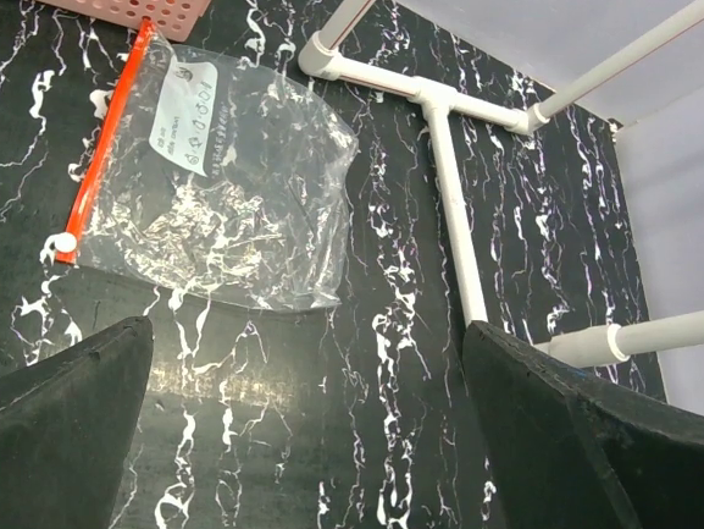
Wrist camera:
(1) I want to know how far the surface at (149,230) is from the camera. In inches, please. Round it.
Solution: 18 in
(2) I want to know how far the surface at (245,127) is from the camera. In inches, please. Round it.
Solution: 22 in
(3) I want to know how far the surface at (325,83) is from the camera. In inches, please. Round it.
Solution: 25 in
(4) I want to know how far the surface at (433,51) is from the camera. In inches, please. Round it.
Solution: 31 in
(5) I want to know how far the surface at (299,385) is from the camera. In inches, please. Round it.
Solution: 19 in
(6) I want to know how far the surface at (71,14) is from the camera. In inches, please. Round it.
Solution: 19 in
